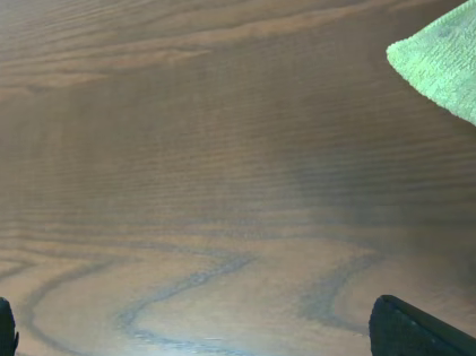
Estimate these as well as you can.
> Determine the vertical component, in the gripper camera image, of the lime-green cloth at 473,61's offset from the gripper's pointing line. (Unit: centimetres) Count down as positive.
-5.1
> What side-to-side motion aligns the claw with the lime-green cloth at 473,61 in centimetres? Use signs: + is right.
17.3
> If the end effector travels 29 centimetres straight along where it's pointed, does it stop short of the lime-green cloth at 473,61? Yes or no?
no
